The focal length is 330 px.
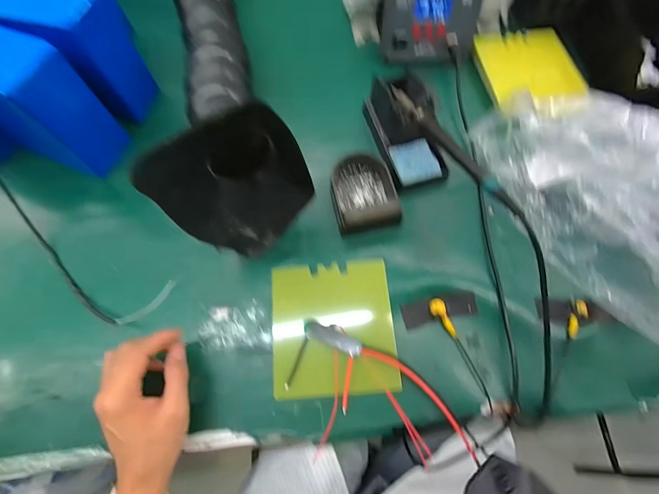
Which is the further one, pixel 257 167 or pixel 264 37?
pixel 264 37

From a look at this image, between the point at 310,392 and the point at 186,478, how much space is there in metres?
0.70

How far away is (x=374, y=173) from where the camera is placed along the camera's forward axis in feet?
1.42

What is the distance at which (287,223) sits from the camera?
1.293 feet

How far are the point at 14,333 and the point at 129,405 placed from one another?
209mm

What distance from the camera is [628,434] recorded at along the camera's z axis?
1.10 m

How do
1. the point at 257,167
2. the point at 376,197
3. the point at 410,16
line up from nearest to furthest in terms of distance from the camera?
the point at 257,167, the point at 376,197, the point at 410,16

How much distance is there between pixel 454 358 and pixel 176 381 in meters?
0.28

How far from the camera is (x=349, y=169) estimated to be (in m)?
0.43

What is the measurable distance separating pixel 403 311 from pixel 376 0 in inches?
18.62

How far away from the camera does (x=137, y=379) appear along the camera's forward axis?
28.8cm

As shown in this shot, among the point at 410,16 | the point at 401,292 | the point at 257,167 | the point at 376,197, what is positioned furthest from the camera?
the point at 410,16

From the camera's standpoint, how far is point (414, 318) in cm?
36.8

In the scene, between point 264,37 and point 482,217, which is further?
point 264,37

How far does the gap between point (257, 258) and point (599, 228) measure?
15.54 inches

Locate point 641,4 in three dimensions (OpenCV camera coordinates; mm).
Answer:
(470, -365, 490)

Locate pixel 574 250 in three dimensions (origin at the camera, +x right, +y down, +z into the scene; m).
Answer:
(0.281, 0.004, 0.374)

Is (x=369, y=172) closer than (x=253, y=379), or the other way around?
(x=253, y=379)

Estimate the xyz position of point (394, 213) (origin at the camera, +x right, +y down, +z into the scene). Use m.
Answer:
(0.076, -0.039, 0.381)

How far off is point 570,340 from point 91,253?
1.859 ft

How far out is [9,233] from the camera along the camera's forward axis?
1.369 ft

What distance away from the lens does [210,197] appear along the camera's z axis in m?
0.34

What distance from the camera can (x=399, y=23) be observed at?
0.47 meters
